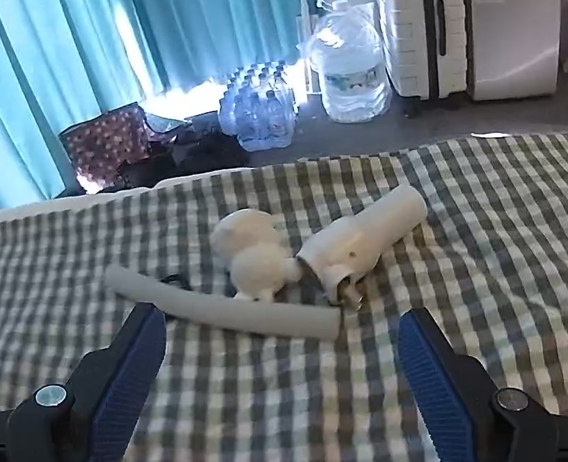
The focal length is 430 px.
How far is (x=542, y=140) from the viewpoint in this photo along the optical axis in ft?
1.087

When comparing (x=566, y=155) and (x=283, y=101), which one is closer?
(x=566, y=155)

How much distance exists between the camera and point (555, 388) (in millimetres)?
197

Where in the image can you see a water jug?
[346,67]

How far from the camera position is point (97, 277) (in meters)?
0.337

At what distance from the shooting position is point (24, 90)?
1098 mm

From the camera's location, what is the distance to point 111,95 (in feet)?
5.410

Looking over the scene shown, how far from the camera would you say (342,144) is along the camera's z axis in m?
1.481

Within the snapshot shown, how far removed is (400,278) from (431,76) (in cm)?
136.4

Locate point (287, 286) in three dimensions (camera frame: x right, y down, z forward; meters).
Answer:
(0.003, 0.038, 0.299)

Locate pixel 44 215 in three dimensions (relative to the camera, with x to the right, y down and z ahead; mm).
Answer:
(-248, -12, 395)

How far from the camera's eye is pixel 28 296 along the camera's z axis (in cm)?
34.0

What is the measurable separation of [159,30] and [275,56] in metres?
0.557

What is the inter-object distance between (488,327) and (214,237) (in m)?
0.191

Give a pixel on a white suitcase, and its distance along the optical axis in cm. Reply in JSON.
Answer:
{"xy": [423, 18], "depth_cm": 127.1}

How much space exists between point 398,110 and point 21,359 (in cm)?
153.7

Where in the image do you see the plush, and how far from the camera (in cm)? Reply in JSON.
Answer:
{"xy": [253, 255], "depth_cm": 29.1}

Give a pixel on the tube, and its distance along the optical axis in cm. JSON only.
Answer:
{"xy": [221, 307], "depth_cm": 28.3}

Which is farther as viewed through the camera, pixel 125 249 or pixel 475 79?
pixel 475 79

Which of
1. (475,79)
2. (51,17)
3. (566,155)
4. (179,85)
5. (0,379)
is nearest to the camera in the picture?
(0,379)

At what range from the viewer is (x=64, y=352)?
0.292 m
